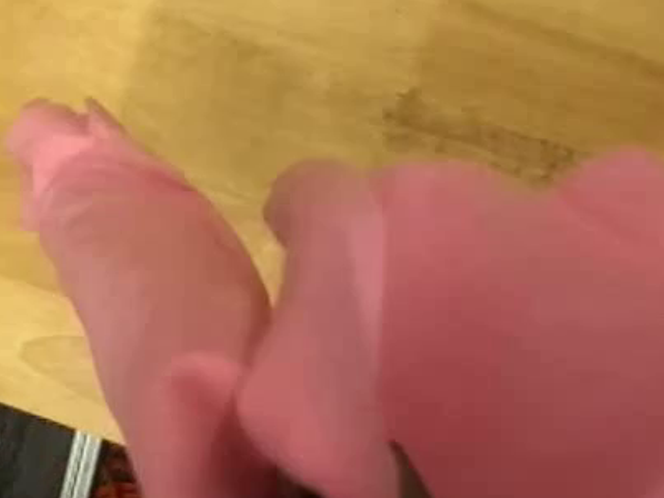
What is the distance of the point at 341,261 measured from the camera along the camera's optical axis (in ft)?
0.552

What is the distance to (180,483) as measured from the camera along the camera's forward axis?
6.45 inches

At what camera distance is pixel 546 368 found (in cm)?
18.3

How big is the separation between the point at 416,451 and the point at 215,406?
0.097 feet

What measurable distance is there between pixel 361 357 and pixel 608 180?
72mm

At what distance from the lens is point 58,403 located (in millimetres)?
629

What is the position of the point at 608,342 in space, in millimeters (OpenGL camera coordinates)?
(40, -14, -186)

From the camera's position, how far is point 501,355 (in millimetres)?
184

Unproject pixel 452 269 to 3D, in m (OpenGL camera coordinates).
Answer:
(0.018, -0.004, -0.195)

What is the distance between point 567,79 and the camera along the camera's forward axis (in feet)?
1.878

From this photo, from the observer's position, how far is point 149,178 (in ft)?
0.730

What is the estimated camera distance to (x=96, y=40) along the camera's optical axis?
0.579 metres

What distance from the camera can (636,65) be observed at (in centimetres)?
56.9

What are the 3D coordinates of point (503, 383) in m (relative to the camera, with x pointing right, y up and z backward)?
(0.024, -0.020, -0.181)
